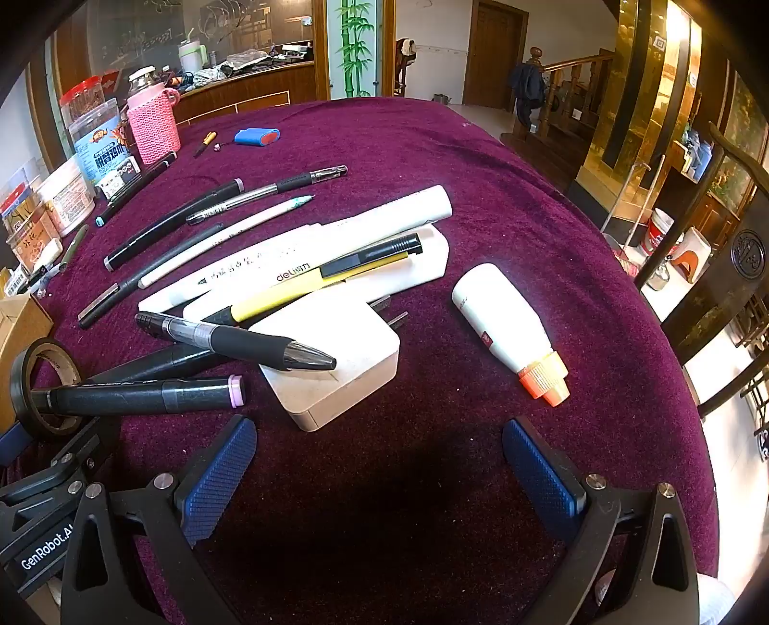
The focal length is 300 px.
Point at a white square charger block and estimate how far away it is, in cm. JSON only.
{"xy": [337, 380], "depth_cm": 10.1}
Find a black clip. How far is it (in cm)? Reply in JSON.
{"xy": [370, 254], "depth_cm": 11.4}
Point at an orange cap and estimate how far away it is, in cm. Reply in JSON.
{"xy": [543, 374], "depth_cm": 11.0}
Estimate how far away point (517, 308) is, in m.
0.12
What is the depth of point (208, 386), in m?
0.11
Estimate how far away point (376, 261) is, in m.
0.12
